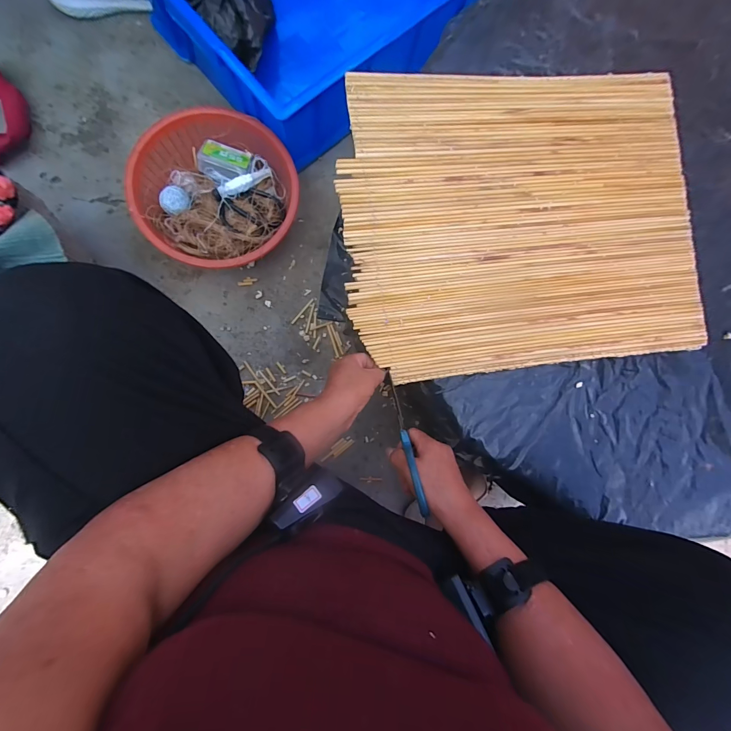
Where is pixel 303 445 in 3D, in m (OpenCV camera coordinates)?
(-0.061, 0.079, 0.341)

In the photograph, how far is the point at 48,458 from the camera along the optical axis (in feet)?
0.782

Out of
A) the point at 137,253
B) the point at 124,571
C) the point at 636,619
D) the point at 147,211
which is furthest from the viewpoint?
the point at 137,253

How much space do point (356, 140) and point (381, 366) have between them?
1.015ft

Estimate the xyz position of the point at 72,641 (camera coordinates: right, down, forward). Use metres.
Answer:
(-0.153, 0.144, 0.181)

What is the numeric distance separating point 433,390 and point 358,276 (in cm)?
19.3

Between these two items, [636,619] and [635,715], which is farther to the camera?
[636,619]

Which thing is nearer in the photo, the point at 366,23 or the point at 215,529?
the point at 215,529

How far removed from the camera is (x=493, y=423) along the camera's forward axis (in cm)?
50.0

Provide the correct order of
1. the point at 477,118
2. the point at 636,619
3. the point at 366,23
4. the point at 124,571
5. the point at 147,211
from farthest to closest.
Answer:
the point at 366,23
the point at 147,211
the point at 477,118
the point at 636,619
the point at 124,571

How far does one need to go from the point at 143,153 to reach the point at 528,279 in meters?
0.656

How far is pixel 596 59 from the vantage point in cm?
52.6

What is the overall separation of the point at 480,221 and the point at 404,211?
109 mm

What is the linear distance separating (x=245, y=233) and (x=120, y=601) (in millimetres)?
537

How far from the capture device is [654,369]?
0.517m

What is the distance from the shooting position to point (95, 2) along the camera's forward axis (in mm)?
648

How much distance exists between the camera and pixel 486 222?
1.586ft

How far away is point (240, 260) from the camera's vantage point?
22.91 inches

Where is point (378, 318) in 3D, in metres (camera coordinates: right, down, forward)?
(0.018, -0.063, 0.468)

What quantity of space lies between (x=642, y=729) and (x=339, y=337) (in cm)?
58.8

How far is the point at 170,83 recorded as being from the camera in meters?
0.682

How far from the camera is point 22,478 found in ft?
0.790

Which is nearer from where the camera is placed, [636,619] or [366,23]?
[636,619]
